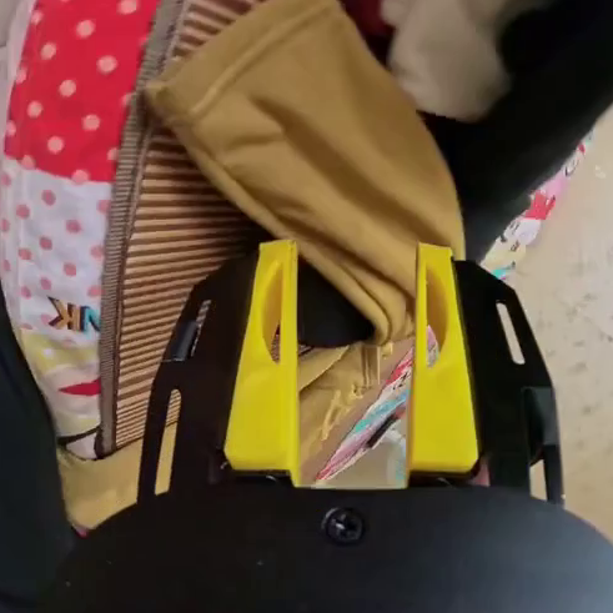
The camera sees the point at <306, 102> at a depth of 187 mm.
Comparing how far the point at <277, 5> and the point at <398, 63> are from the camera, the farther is the point at <398, 63>.
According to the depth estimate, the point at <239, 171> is 200 mm from the camera.
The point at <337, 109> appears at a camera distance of 193 mm.
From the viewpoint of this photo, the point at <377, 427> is 1602 mm away.
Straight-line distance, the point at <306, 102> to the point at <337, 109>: 21 mm.
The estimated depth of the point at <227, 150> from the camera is 191 mm.
